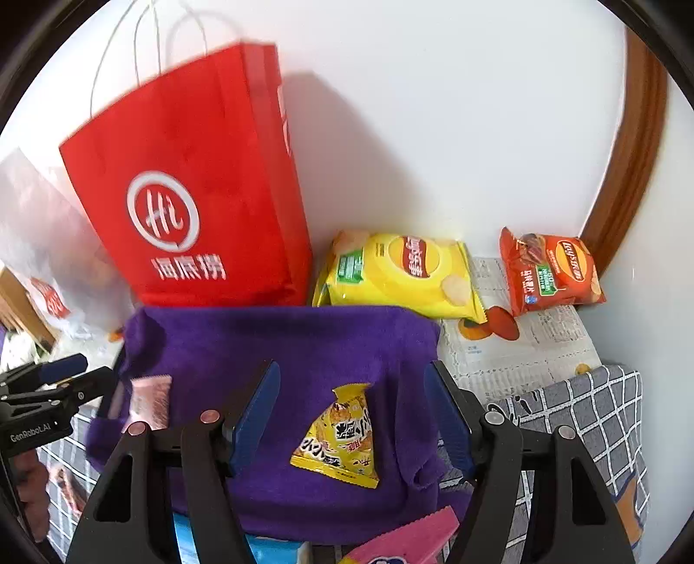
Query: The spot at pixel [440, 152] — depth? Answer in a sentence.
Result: In camera coordinates, the spot at pixel [440, 152] has a depth of 0.258 meters.
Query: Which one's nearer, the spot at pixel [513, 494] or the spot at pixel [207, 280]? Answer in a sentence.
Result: Between the spot at pixel [513, 494] and the spot at pixel [207, 280], the one that comes first in depth is the spot at pixel [513, 494].
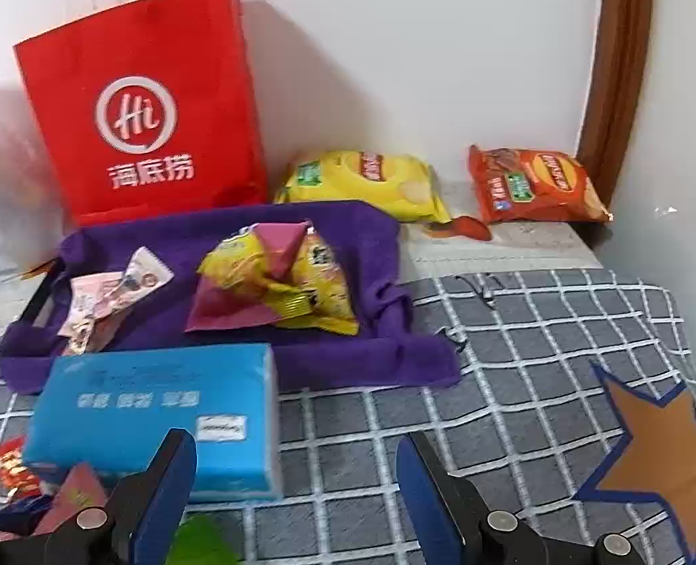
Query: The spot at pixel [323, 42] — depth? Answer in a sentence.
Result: In camera coordinates, the spot at pixel [323, 42] has a depth of 0.423 meters.
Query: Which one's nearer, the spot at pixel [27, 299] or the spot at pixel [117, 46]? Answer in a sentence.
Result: Between the spot at pixel [27, 299] and the spot at pixel [117, 46], the one that comes first in depth is the spot at pixel [117, 46].
